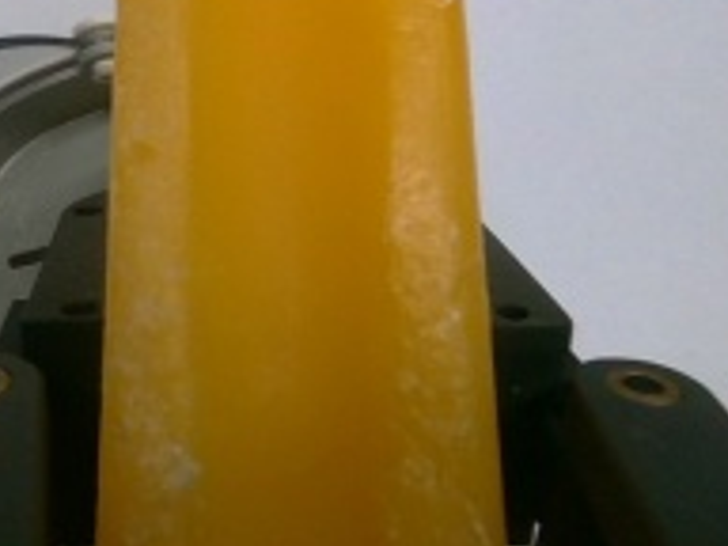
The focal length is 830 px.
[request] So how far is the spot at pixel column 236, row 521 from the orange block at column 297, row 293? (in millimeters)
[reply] Measured in 3D, the distance from the spot at pixel column 236, row 521 to the orange block at column 297, row 293 is 20 millimeters.
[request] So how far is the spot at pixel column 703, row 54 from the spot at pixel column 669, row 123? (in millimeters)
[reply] Measured in 3D, the distance from the spot at pixel column 703, row 54 to the spot at pixel column 669, row 123 is 25 millimeters.
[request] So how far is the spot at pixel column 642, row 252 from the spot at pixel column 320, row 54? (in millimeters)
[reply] Measured in 3D, the distance from the spot at pixel column 642, row 252 to the spot at pixel column 320, row 54 is 150 millimeters.
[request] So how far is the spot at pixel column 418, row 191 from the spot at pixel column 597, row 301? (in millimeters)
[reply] Measured in 3D, the distance from the spot at pixel column 418, row 191 to the spot at pixel column 597, row 301 is 134 millimeters.
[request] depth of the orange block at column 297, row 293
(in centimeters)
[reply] The distance between the lens and the orange block at column 297, row 293 is 7.4 centimeters.
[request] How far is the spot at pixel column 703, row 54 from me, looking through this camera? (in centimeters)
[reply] The spot at pixel column 703, row 54 appears at a camera distance of 23.7 centimeters.
